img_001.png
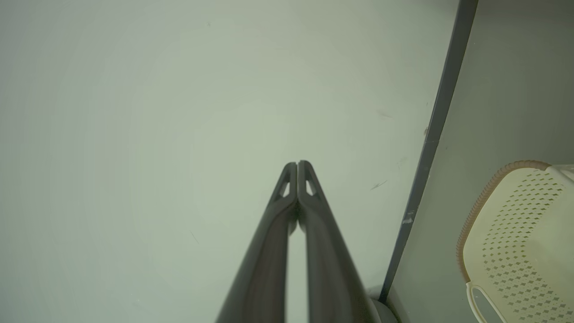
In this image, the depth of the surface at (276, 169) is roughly 52.0 centimetres.
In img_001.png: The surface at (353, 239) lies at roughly 66.2 centimetres from the camera.
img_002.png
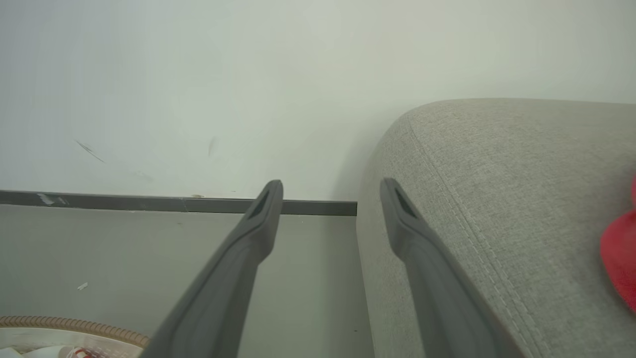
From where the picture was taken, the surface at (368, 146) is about 38.9 centimetres away.
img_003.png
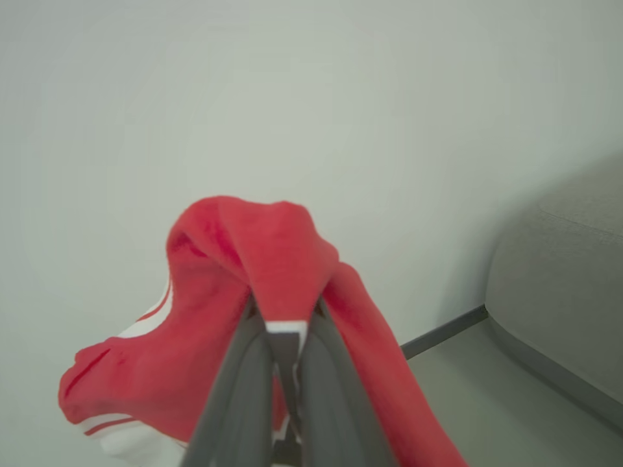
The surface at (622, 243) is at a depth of 40.5 centimetres.
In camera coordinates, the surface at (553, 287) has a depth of 46.7 centimetres.
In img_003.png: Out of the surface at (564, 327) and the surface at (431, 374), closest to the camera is the surface at (564, 327).
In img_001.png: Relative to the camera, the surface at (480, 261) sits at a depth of 33.4 centimetres.
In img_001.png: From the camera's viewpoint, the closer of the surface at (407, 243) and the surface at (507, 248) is the surface at (507, 248).
